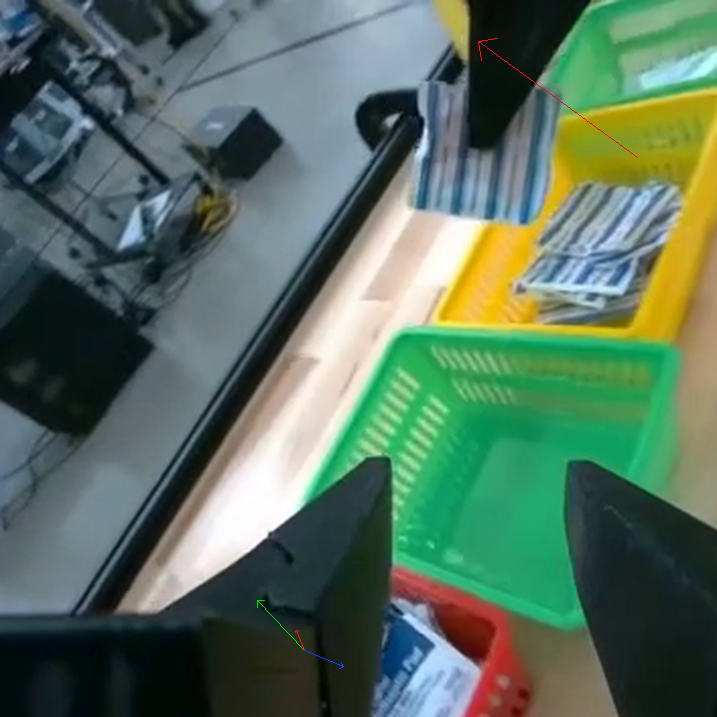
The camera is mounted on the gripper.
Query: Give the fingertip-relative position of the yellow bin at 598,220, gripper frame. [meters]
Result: 0.086 m right / 0.011 m up / 0.271 m forward
